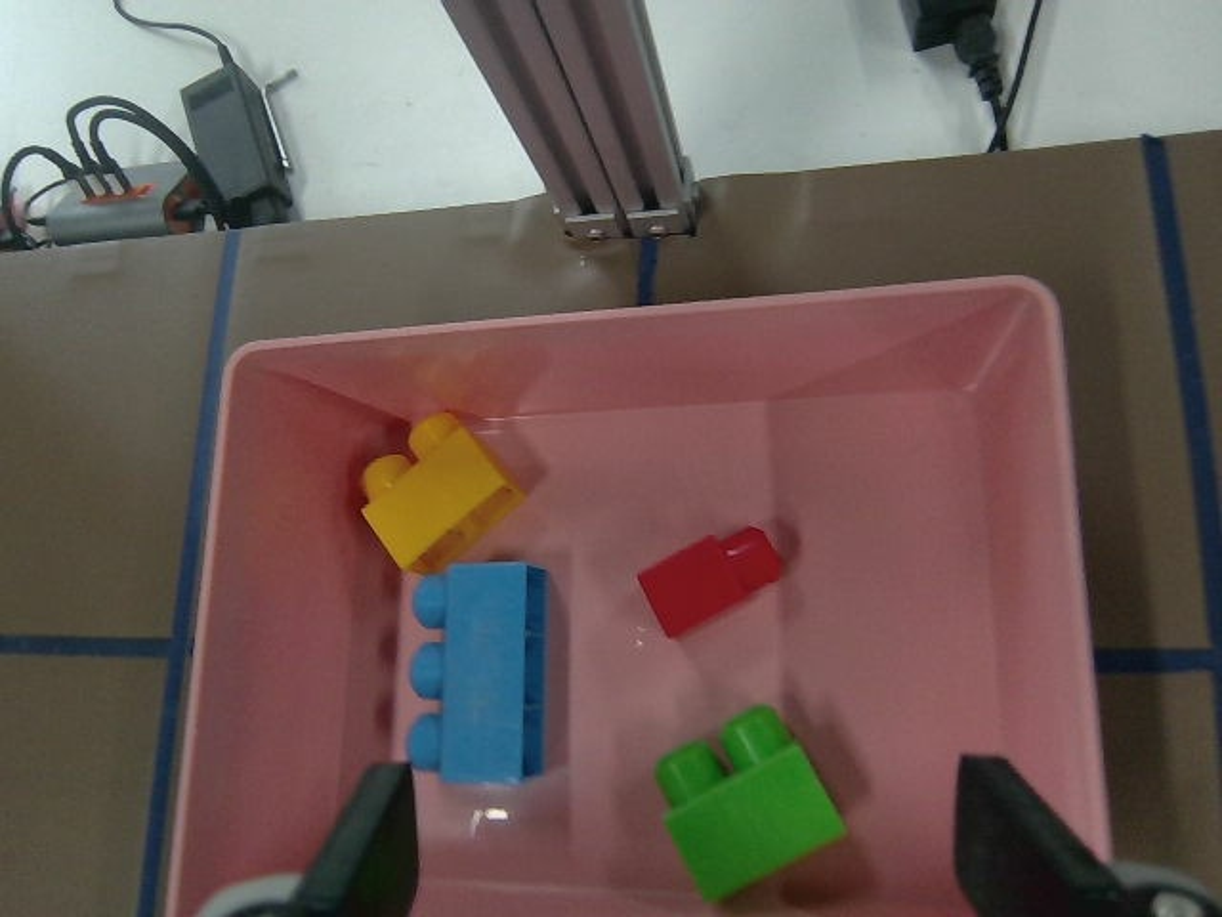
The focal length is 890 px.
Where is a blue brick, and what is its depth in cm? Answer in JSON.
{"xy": [485, 673], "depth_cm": 38.8}
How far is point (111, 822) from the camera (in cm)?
45.3
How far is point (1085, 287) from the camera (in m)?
0.404
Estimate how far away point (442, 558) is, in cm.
42.8
